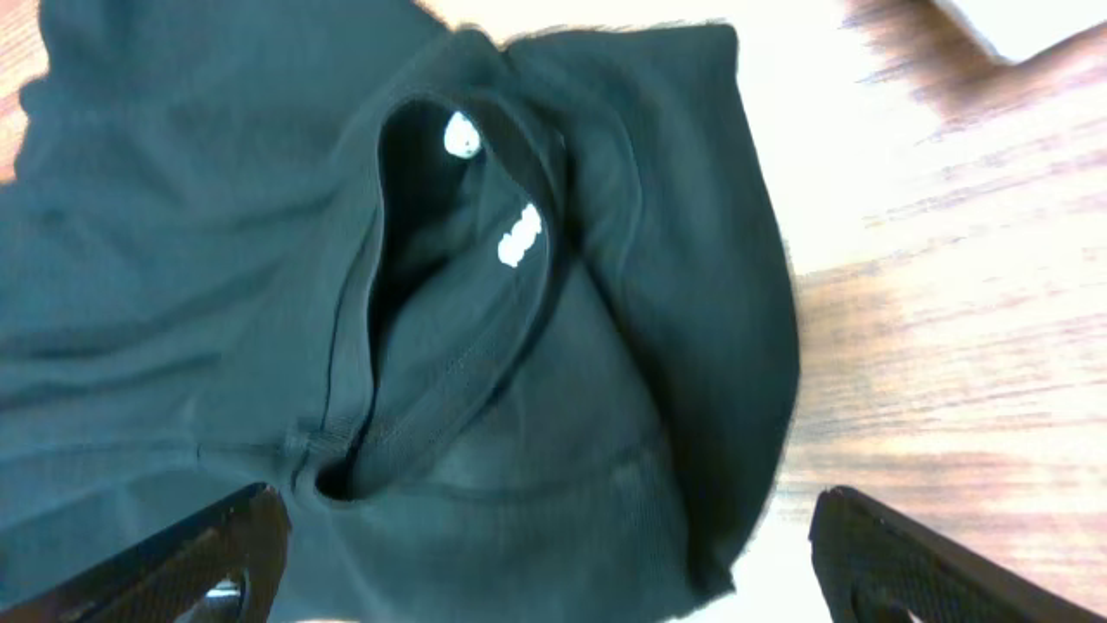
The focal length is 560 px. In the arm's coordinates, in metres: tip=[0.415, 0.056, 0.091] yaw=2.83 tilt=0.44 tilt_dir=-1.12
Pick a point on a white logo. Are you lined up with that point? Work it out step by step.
White logo: at (516, 241)
Going straight down, the gripper lands at: (619, 410)
Error right in the image: about -0.031 m
Error up in the image: about 0.046 m
Image right, in the arm's axes = (cos(yaw), sin(yaw)) = (cos(2.83), sin(2.83)) = (-0.952, 0.307)
Image up, in the arm's axes = (-sin(yaw), cos(yaw)) = (-0.307, -0.952)
Move = error right * image right + error up * image up = -0.031 * (-0.952, 0.307) + 0.046 * (-0.307, -0.952) = (0.015, -0.053) m
New position = tip + move = (0.415, 0.056) + (0.015, -0.053) = (0.430, 0.003) m
Distance to move = sqrt(0.015^2 + (-0.053)^2) = 0.055 m
Lined up (within 0.02 m)? 0.055 >= 0.02, so no
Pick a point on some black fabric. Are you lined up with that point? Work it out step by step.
Black fabric: at (509, 424)
Going straight down, the gripper lands at: (619, 410)
Error right in the image: about -0.029 m
Error up in the image: about -0.005 m
Image right, in the arm's axes = (cos(yaw), sin(yaw)) = (cos(2.83), sin(2.83)) = (-0.952, 0.307)
Image up, in the arm's axes = (-sin(yaw), cos(yaw)) = (-0.307, -0.952)
Move = error right * image right + error up * image up = -0.029 * (-0.952, 0.307) + (-0.005) * (-0.307, -0.952) = (0.029, -0.004) m
New position = tip + move = (0.415, 0.056) + (0.029, -0.004) = (0.444, 0.052) m
Distance to move = sqrt(0.029^2 + (-0.004)^2) = 0.029 m
Lined up (within 0.02 m)? 0.029 >= 0.02, so no
